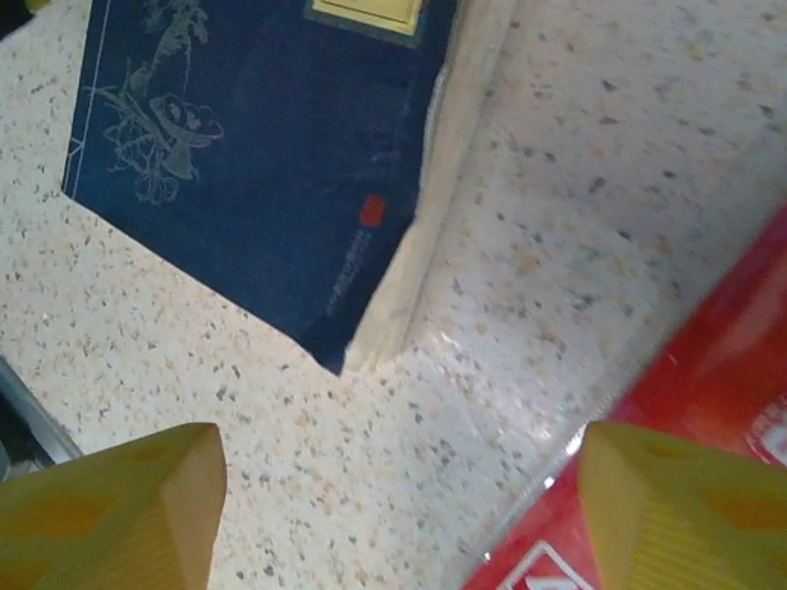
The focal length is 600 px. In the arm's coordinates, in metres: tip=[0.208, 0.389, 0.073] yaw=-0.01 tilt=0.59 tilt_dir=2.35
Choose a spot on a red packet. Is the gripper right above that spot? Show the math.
Red packet: at (771, 380)
Going straight down, the gripper lands at: (503, 359)
Error right in the image ≈ 0.056 m
Error up in the image ≈ 0.004 m
Image right, in the arm's axes = (cos(yaw), sin(yaw)) = (cos(-0.01), sin(-0.01)) = (1.000, -0.010)
Image up, in the arm's axes = (-sin(yaw), cos(yaw)) = (0.010, 1.000)
Move = error right × image right + error up × image up = 0.056 × (1.000, -0.010) + 0.004 × (0.010, 1.000) = (0.056, 0.003) m
Goal = tip + move = (0.208, 0.389) + (0.056, 0.003) = (0.264, 0.392) m
Length of the move = √(0.056² + 0.003²) = 0.056 m
Lined up (within 0.02 m)? 0.056 ≥ 0.02, so no
